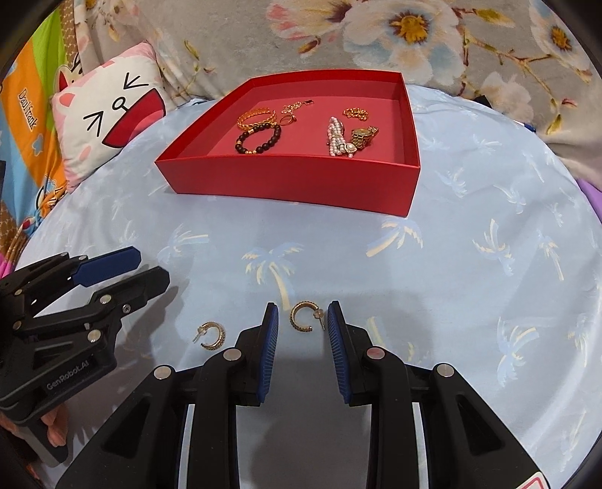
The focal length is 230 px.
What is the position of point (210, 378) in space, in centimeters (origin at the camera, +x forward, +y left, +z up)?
(6.4, 3.0, -4.1)

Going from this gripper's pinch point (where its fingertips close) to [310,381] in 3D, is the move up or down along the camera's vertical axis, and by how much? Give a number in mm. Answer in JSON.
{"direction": "down", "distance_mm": 30}

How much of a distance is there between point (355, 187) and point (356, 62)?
14.54 inches

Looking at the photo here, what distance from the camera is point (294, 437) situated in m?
0.088

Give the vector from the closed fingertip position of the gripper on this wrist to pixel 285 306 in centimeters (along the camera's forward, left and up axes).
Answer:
(0.7, 1.1, 0.5)

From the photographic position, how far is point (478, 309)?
115mm

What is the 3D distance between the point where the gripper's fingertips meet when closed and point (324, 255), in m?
0.045

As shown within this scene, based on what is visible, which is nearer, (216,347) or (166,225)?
(216,347)

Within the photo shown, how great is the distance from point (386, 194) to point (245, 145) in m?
0.189

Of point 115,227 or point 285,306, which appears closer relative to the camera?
point 285,306

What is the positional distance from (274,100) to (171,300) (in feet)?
1.143

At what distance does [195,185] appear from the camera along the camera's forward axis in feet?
0.681

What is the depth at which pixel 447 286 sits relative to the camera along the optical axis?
0.421 ft

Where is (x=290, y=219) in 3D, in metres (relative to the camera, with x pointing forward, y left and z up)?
(0.180, 0.010, 0.026)

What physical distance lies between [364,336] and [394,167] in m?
0.104

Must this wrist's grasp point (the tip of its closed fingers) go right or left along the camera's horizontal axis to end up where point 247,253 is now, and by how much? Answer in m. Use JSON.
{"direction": "left", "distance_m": 0.041}

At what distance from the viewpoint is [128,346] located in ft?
0.406

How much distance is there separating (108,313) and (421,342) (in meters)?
0.166

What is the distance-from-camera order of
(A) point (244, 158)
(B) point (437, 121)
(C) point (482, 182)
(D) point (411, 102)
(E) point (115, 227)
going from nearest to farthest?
1. (A) point (244, 158)
2. (C) point (482, 182)
3. (E) point (115, 227)
4. (B) point (437, 121)
5. (D) point (411, 102)

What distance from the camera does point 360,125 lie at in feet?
0.800

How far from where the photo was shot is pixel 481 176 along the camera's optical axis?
18.8cm

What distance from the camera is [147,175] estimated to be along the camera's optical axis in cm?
28.0

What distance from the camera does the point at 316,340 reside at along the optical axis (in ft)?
0.395

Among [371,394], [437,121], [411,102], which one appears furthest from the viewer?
[411,102]

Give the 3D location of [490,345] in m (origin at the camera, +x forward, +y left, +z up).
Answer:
(0.099, -0.114, -0.056)

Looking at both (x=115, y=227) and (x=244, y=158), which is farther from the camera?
(x=115, y=227)

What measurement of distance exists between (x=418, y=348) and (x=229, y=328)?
110 mm
